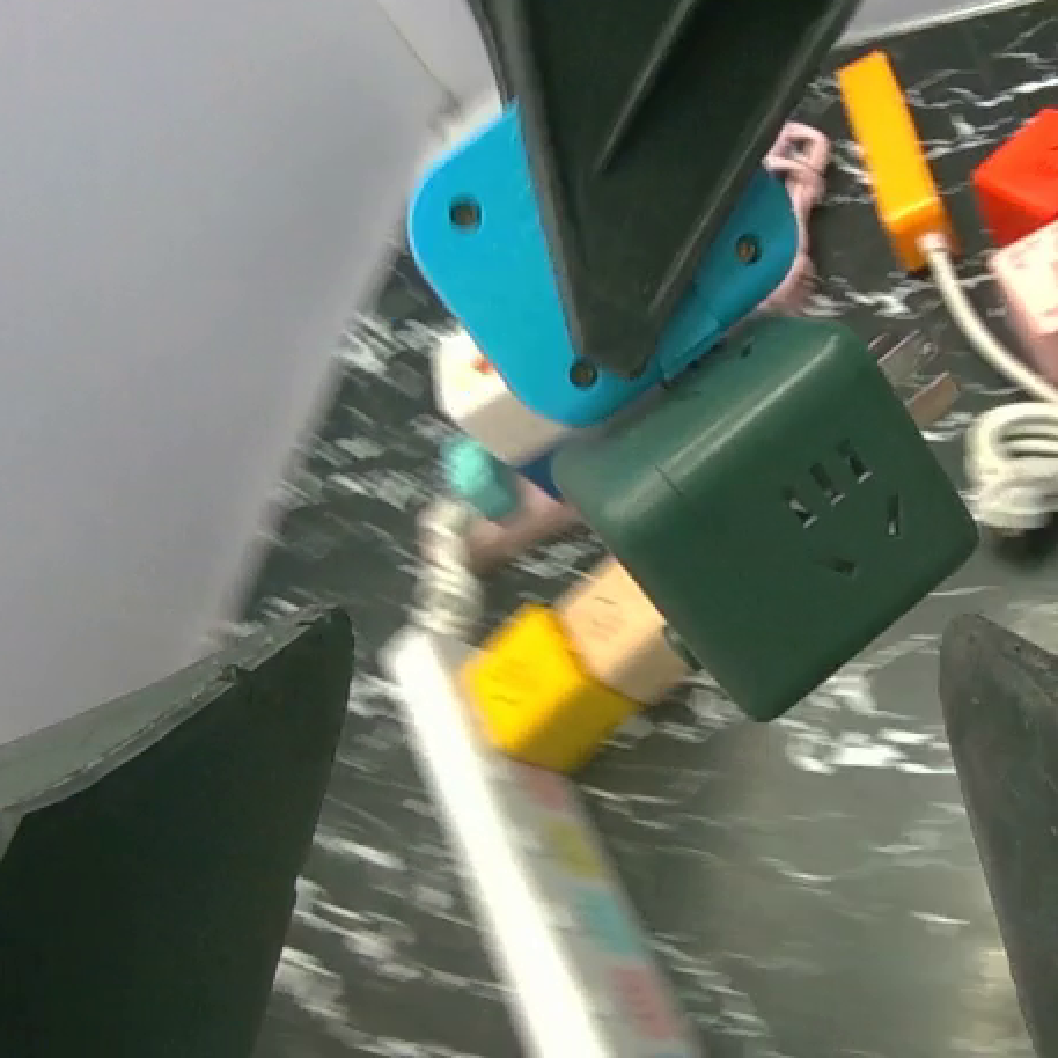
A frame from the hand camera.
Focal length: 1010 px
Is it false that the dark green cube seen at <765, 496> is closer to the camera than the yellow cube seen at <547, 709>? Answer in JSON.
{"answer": "no"}

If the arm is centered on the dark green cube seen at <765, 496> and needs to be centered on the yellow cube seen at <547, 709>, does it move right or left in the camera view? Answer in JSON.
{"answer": "left"}

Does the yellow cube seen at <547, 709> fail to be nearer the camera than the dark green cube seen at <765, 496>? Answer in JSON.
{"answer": "yes"}

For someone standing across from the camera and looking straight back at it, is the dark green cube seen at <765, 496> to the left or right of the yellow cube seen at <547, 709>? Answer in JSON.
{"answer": "left"}

